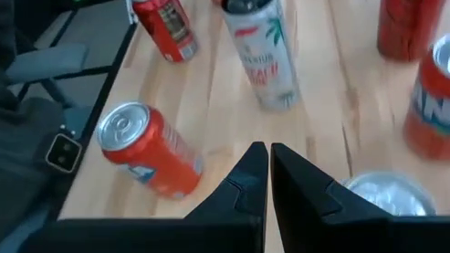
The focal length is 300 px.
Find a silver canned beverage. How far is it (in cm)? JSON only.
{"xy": [250, 4], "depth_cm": 27.5}
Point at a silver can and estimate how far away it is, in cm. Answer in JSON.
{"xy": [384, 187], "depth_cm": 17.8}
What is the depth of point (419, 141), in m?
0.282
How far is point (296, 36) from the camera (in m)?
0.457
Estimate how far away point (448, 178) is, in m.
0.282
